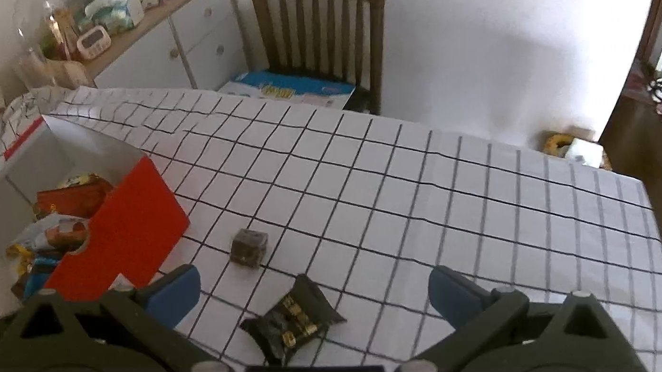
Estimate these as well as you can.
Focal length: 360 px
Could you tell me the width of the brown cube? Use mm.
approximately 32 millimetres
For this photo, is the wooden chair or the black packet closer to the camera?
the black packet
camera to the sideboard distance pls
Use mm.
approximately 819 millimetres
